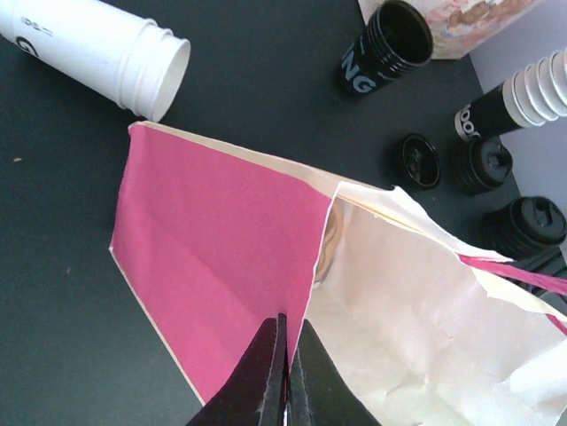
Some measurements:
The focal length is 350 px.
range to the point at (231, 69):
427 mm
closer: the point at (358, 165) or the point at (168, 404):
the point at (168, 404)
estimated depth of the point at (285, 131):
446 mm
